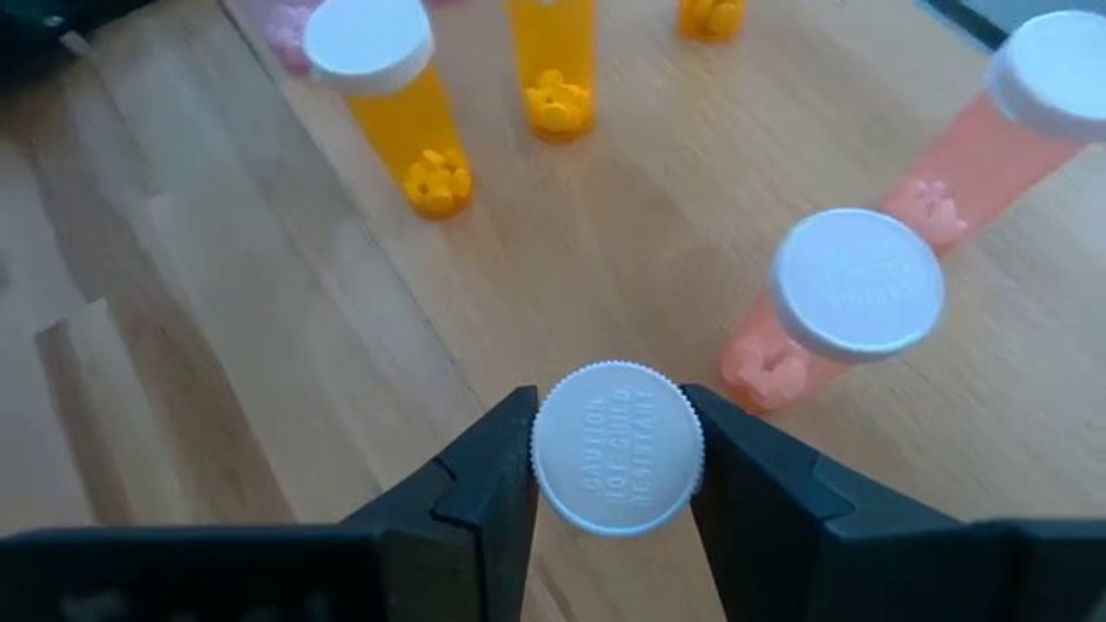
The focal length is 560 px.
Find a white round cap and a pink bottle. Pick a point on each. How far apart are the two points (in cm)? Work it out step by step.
White round cap: pixel (858, 284), depth: about 9.3 cm
Pink bottle: pixel (1030, 121), depth: about 10.6 cm
Difference across the image: about 5.1 cm
Depth difference = 10.6 - 9.3 = 1.3 cm
Total distance = sqrt(difference across the image^2 + depth difference^2) = sqrt(5.1^2 + 1.3^2) = 5.3 cm
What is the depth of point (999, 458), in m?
0.139
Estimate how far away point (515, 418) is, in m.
0.088
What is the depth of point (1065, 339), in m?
0.148
